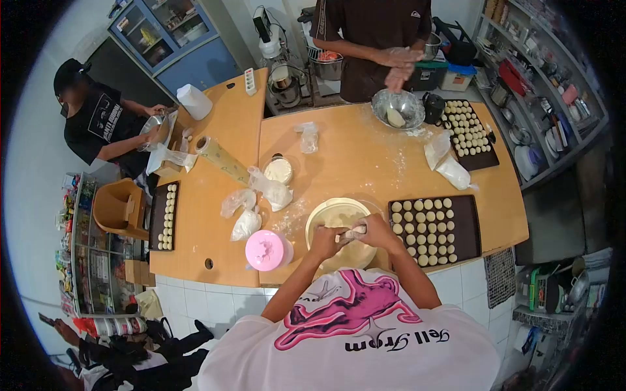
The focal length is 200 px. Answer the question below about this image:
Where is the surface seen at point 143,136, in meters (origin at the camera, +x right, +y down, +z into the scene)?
(-0.928, -0.328, 0.758)

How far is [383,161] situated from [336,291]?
0.526m

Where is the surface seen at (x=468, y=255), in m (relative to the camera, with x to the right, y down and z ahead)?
(0.555, 0.212, 0.536)

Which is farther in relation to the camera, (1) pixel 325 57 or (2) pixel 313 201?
(1) pixel 325 57

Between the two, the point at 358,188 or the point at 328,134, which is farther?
the point at 328,134

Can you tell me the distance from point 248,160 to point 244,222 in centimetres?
27.9

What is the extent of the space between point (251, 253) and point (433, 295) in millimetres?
490

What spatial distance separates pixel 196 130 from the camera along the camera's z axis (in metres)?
0.963

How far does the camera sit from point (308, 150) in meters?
0.760

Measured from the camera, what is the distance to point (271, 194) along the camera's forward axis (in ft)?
2.170

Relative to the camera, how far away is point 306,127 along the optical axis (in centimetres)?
74.3

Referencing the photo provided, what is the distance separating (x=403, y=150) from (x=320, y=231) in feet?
1.511

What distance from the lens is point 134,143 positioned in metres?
0.748

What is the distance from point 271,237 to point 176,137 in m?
0.952

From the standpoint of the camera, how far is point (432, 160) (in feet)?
2.136

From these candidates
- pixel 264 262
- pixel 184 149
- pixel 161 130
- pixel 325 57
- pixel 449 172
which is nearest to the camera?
pixel 264 262

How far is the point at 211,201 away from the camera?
832mm

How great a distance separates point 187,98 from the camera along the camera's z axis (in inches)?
33.35

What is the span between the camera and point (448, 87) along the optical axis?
1.482 meters

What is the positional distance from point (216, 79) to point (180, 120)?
0.788 meters

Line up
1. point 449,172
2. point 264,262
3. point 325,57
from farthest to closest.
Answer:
point 325,57, point 449,172, point 264,262

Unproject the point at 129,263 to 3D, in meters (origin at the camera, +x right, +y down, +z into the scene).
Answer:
(-1.975, 0.711, 1.363)
